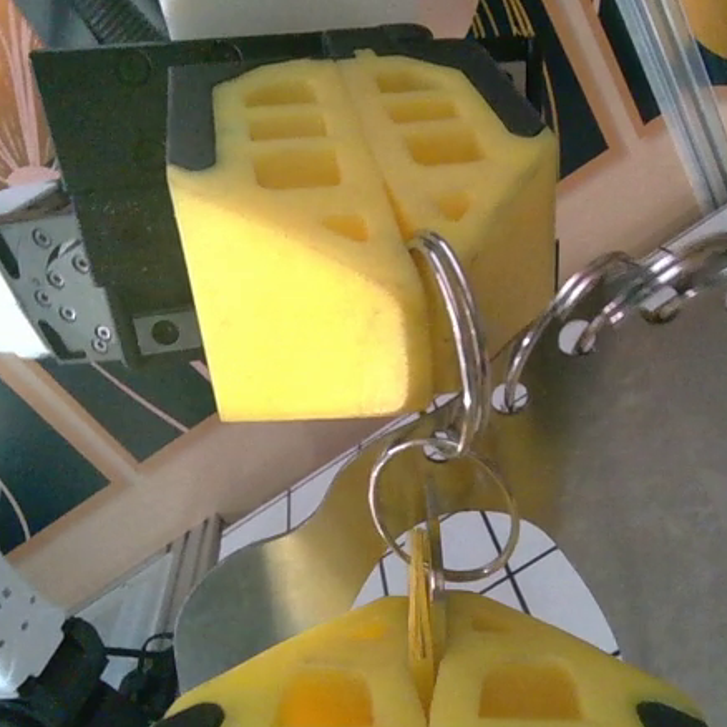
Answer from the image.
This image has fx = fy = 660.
How far away from the viewer does the key near x=422, y=588 sit? Round it.
8 cm from the camera.

To center the key near x=422, y=588 on the gripper's axis, what sideways and vertical motion is required? Round it.
Jog 0 cm left and 2 cm up.

